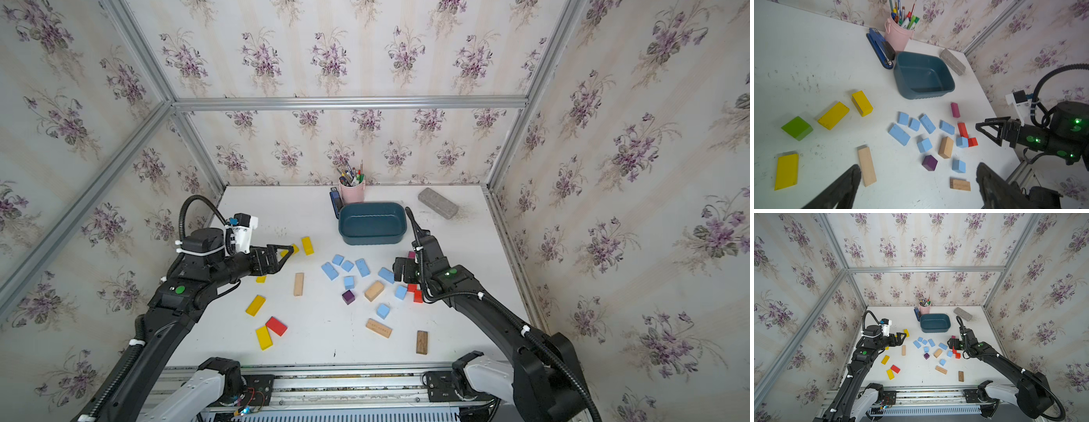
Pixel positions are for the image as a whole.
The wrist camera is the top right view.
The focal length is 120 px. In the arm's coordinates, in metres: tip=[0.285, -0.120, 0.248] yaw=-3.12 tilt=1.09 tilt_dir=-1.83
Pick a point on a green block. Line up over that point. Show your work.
Green block: at (797, 128)
Spot straight below the gripper: (872, 175)
Gap right in the image ≈ -0.156 m
Gap up in the image ≈ 0.070 m
Image right, in the arm's axes = (cos(yaw), sin(yaw)) = (cos(-3.12), sin(-3.12)) = (-1.000, -0.022)
Image up, in the arm's axes = (-sin(yaw), cos(yaw)) = (0.022, -1.000)
Move = gap right × image right + gap up × image up = -0.156 × (-1.000, -0.022) + 0.070 × (0.022, -1.000) = (0.158, -0.067) m
Goal = tip + move = (0.285, -0.120) + (0.158, -0.067) = (0.443, -0.187) m
Distance to move = √(0.158² + (-0.067)²) = 0.172 m
Lined up to begin with (within 0.02 m)? 0.172 ≥ 0.02, so no
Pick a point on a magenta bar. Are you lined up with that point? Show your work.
Magenta bar: at (955, 110)
Spot straight below the gripper: (872, 175)
Gap right in the image ≈ 0.294 m
Gap up in the image ≈ 0.232 m
Image right, in the arm's axes = (cos(yaw), sin(yaw)) = (cos(-3.12), sin(-3.12)) = (-1.000, -0.022)
Image up, in the arm's axes = (-sin(yaw), cos(yaw)) = (0.022, -1.000)
Move = gap right × image right + gap up × image up = 0.294 × (-1.000, -0.022) + 0.232 × (0.022, -1.000) = (-0.289, -0.238) m
Goal = tip + move = (0.285, -0.120) + (-0.289, -0.238) = (-0.004, -0.358) m
Distance to move = √((-0.289)² + (-0.238)²) = 0.374 m
Lined up (within 0.02 m)? 0.374 ≥ 0.02, so no
